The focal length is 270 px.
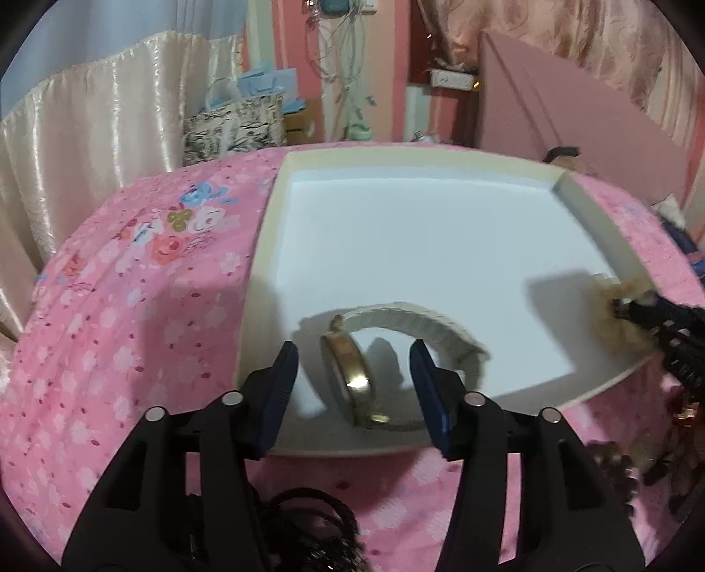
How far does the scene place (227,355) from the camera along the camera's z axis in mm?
139

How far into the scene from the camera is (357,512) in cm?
8.7

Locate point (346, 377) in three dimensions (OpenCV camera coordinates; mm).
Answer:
(-2, 36, 96)

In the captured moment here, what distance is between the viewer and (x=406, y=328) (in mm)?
142

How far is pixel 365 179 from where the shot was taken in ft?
0.836

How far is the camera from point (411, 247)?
194 millimetres

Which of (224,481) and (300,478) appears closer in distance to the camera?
(224,481)

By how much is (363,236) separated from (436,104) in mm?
894

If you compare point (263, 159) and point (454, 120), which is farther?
point (454, 120)

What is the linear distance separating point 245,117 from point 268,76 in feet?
1.146

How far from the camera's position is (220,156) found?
1.535ft

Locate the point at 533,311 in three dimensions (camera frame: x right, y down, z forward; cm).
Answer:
(12.4, 2.1, 15.5)

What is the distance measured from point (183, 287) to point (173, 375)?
6.8 cm

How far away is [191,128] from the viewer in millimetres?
435

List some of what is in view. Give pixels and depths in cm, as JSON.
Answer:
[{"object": "pink flowered bedspread", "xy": [132, 330], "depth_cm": 14.1}, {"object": "box", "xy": [441, 185], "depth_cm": 25.2}]

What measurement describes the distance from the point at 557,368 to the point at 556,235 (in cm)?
14.8

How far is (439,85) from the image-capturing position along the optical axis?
0.704m

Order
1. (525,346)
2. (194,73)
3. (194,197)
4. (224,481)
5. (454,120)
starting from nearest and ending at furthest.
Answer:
(224,481), (525,346), (194,197), (194,73), (454,120)
